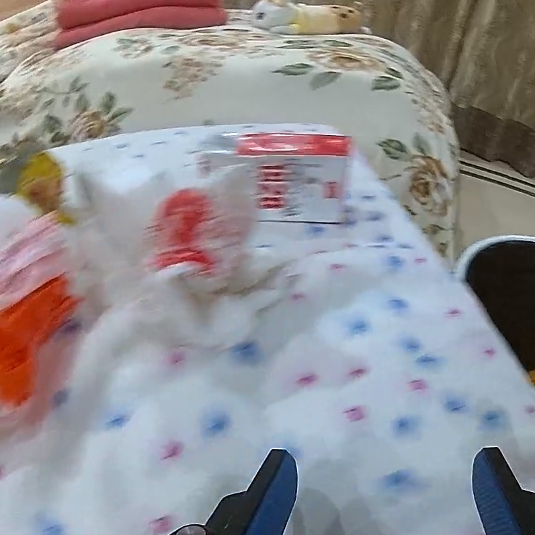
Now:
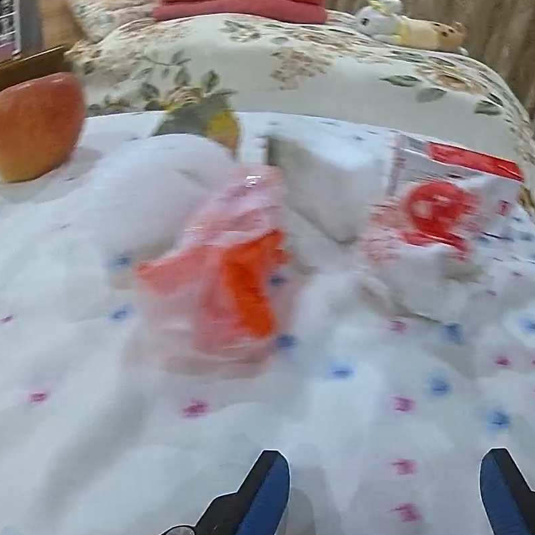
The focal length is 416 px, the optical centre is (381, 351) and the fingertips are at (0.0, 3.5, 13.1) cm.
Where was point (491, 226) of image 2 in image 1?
[322, 213]
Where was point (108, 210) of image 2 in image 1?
out of view
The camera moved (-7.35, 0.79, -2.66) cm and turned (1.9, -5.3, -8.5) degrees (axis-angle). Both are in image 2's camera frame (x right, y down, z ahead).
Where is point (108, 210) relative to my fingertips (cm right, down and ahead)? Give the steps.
Same point in image 1: out of view, so can't triangulate
Estimated depth ≈ 15.0 cm
Right of the camera ≈ -12.3 cm
Down from the camera ≈ -6.4 cm
Offset = (right, down, depth) - fingertips = (-12.3, -6.4, 15.0) - (0.0, 3.5, 13.1) = (-12.3, -9.9, 1.9) cm
Is that point where the fingertips would close? no
